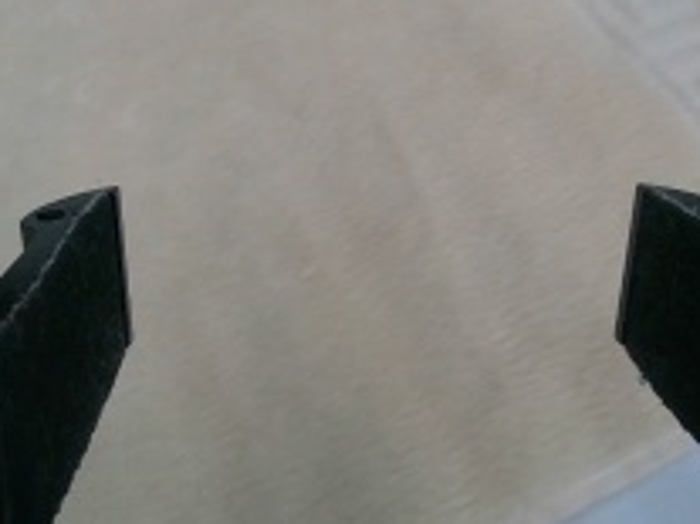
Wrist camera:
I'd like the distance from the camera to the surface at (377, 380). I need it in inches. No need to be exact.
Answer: 7
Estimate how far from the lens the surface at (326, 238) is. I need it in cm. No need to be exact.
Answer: 21
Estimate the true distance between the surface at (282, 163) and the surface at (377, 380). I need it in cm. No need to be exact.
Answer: 7
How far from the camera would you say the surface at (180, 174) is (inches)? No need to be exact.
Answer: 8
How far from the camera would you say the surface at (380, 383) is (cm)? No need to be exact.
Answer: 19
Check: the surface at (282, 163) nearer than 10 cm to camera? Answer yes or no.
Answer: no
